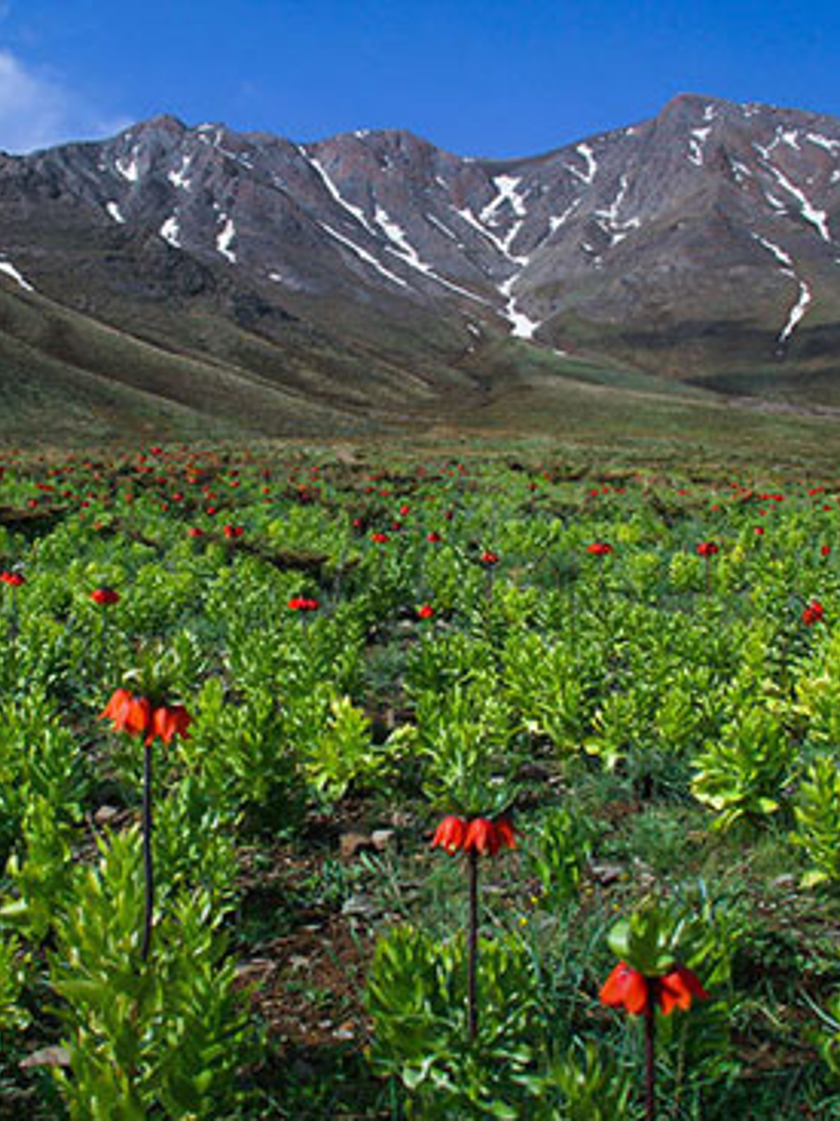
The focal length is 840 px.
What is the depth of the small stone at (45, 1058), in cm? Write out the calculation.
Opposite edges: (20, 1061), (70, 1058)
Real span ~ 20.1 cm
Span in the image = sqrt((70 - 20)**2 + (1061 - 1058)**2) = 50 px
Distance = focal length * real span / span in the image = 840 * 20.1 / 50 = 337.7 cm
